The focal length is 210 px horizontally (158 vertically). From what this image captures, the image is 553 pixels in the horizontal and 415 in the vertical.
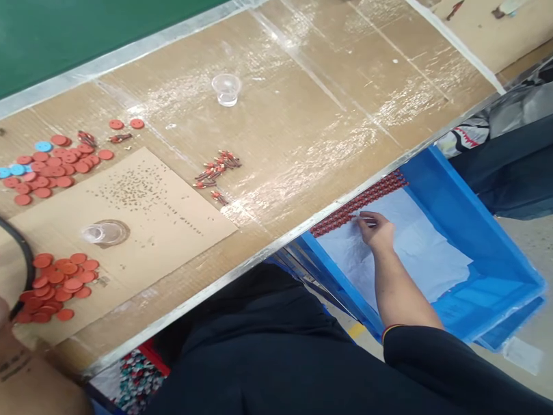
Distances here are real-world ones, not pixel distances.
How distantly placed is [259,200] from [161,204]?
133 millimetres

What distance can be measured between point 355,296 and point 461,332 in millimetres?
293

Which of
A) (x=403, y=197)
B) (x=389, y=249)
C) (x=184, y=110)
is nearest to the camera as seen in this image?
(x=184, y=110)

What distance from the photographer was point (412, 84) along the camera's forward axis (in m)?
0.404

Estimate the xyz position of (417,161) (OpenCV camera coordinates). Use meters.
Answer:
(0.345, -0.148, 0.574)

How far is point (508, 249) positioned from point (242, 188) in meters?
0.684

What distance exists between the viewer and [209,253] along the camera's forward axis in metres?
0.281

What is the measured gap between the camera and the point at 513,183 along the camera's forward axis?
58.0cm

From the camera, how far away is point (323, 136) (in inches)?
13.73

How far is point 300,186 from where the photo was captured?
327 mm

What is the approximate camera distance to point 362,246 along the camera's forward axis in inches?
22.64

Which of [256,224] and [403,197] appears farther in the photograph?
[403,197]

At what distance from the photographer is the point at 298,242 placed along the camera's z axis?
17.23 inches

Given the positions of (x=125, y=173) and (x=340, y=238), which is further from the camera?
(x=340, y=238)

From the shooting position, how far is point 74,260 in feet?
0.787

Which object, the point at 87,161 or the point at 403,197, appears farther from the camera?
the point at 403,197

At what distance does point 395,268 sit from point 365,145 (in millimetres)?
313

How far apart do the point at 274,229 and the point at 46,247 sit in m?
0.291

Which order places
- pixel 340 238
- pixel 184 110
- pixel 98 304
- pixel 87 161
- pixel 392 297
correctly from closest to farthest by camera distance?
pixel 98 304, pixel 87 161, pixel 184 110, pixel 392 297, pixel 340 238

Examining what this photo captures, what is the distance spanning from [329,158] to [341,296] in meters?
0.355

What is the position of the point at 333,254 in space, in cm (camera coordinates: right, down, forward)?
(14.3, 16.1, 55.2)

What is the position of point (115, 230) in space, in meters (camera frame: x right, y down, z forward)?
(-0.205, 0.039, 0.253)

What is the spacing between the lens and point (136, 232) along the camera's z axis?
0.863 feet
